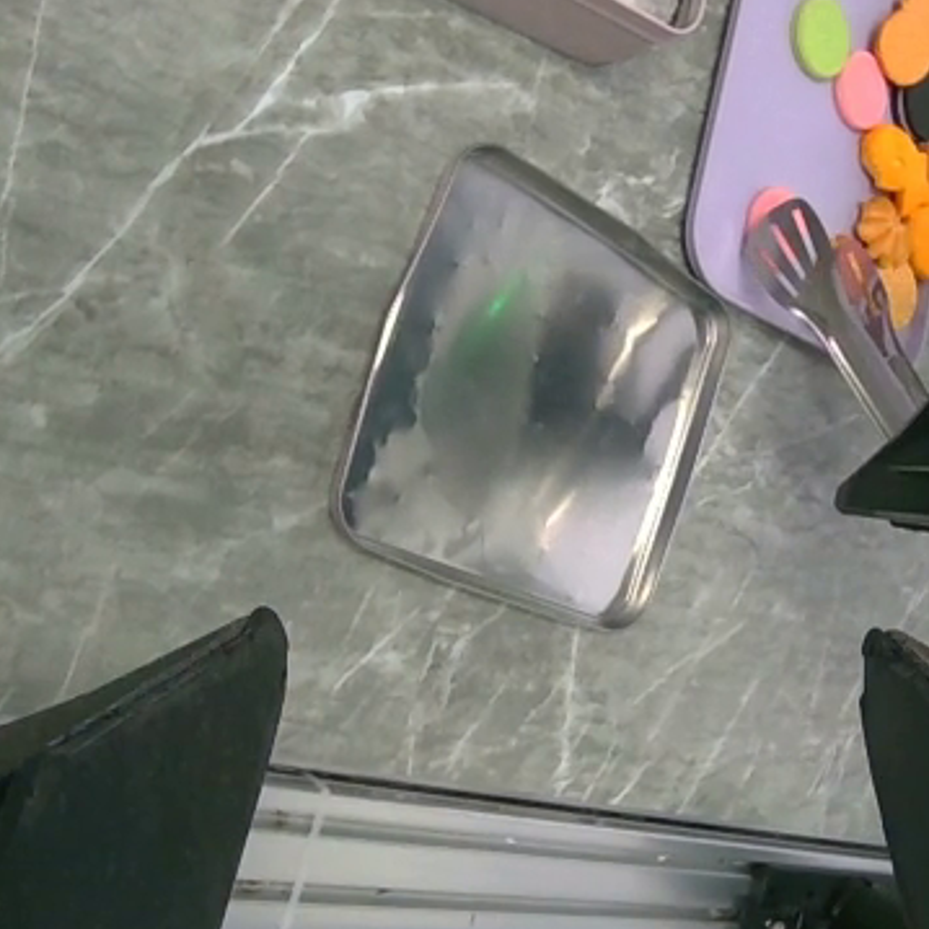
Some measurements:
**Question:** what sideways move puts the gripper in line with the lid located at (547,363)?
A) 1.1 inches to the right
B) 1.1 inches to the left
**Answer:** B

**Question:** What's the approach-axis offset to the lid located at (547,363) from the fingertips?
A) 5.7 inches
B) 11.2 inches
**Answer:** B

